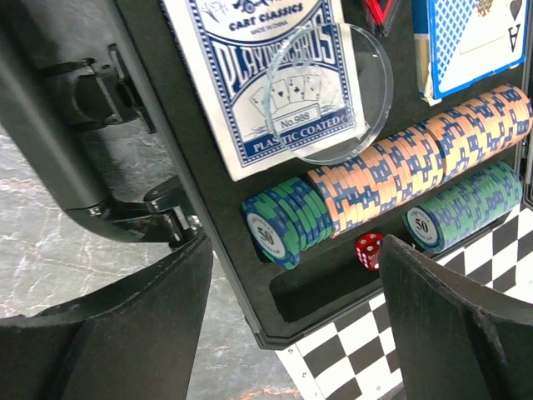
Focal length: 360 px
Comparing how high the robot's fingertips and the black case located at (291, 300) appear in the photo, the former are higher.
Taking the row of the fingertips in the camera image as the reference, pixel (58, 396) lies below it.
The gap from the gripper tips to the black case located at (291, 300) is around 3.7in.
